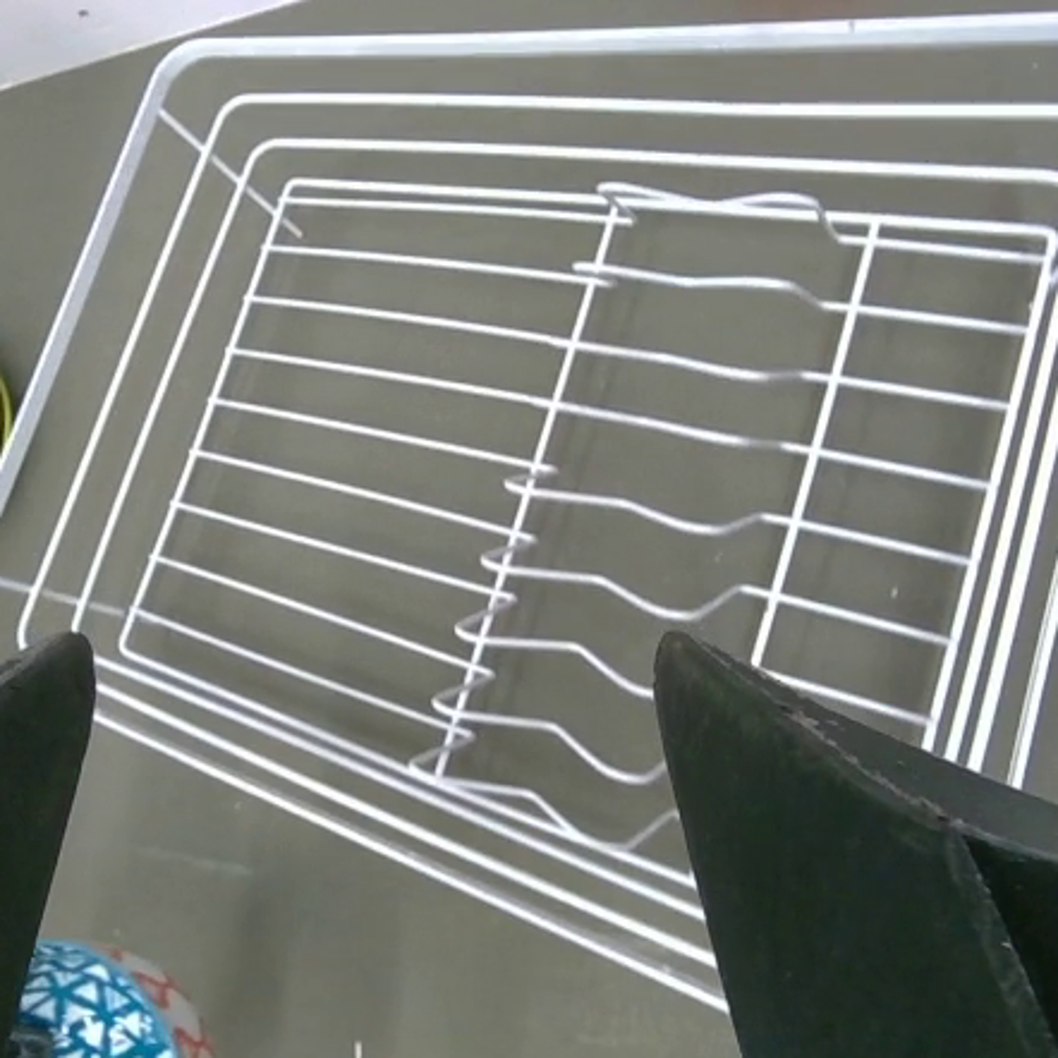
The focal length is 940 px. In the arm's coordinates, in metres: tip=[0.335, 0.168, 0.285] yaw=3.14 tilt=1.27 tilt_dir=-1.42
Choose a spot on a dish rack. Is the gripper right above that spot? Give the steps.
Dish rack: at (544, 348)
Going straight down, the gripper lands at: (668, 789)
Gap right in the image ≈ -0.036 m
Gap up in the image ≈ 0.207 m
Image right, in the arm's axes = (cos(yaw), sin(yaw)) = (cos(3.14), sin(3.14)) = (-1.000, 0.002)
Image up, in the arm's axes = (-sin(yaw), cos(yaw)) = (-0.002, -1.000)
Move = gap right * image right + gap up * image up = -0.036 * (-1.000, 0.002) + 0.207 * (-0.002, -1.000) = (0.036, -0.207) m
New position = tip + move = (0.335, 0.168) + (0.036, -0.207) = (0.371, -0.039) m
Length of the move = sqrt(0.036^2 + (-0.207)^2) = 0.210 m
Lined up (within 0.02 m)? 0.210 >= 0.02, so no
